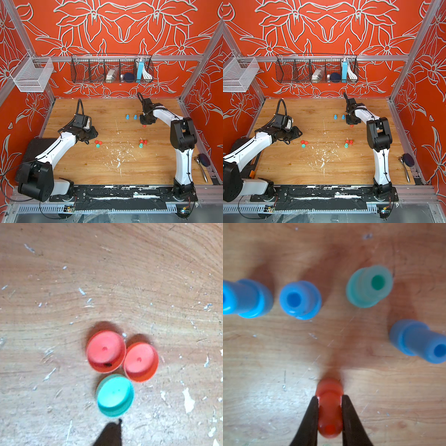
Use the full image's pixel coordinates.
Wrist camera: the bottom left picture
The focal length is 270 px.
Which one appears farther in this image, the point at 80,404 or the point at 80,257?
the point at 80,404

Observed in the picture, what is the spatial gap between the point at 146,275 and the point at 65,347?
0.237ft

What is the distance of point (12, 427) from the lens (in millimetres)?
196

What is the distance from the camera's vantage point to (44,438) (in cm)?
20.3

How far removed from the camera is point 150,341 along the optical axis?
0.686ft

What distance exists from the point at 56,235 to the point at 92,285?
3.7 centimetres

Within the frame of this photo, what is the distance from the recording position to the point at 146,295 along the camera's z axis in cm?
20.0

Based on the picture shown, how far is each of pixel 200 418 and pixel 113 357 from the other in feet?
0.318

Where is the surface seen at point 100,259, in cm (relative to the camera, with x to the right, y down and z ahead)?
(-0.7, -4.8, 18.6)

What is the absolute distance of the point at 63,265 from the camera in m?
0.182

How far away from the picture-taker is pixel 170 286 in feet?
0.669

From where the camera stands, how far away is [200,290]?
212mm

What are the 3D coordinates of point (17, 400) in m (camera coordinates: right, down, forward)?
(-0.054, 0.035, 0.193)

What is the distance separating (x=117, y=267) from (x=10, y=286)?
0.066 m

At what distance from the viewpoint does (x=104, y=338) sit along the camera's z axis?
0.195 m

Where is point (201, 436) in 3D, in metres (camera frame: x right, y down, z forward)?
(0.079, 0.081, 0.240)

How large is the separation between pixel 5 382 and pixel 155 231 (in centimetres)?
13.4

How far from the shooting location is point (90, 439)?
212 mm

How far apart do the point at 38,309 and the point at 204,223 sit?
0.451 ft
